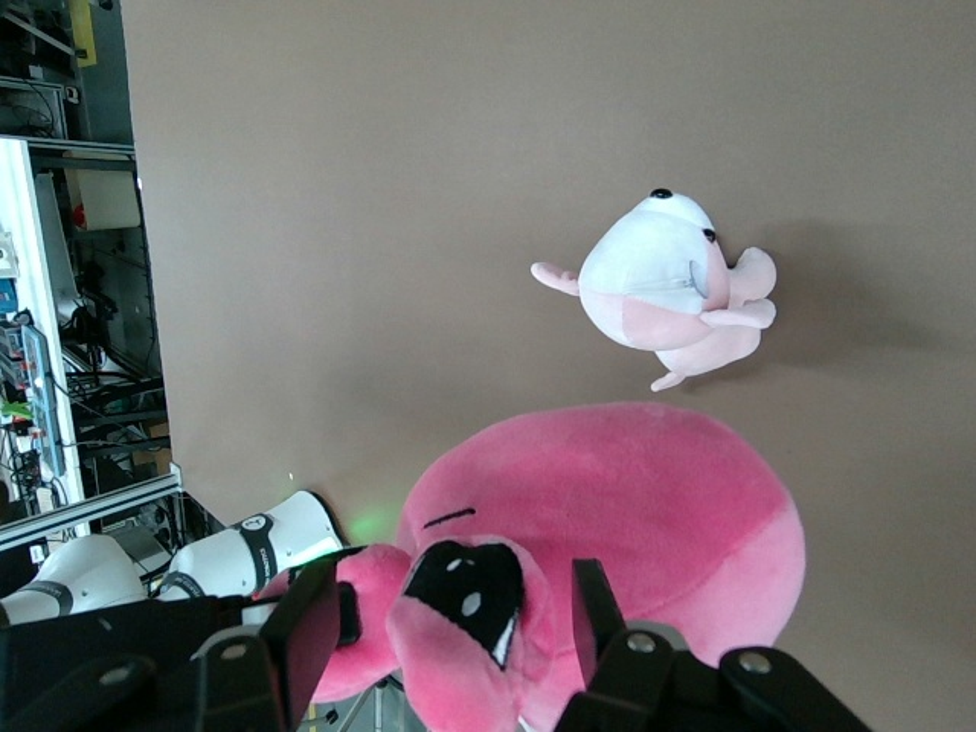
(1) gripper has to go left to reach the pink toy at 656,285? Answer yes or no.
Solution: No.
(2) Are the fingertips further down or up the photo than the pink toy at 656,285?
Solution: Down.
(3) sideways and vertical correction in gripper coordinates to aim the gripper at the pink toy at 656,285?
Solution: 0.120 m to the right, then 0.087 m up.
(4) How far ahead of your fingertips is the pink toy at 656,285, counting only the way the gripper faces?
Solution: About 0.231 m.
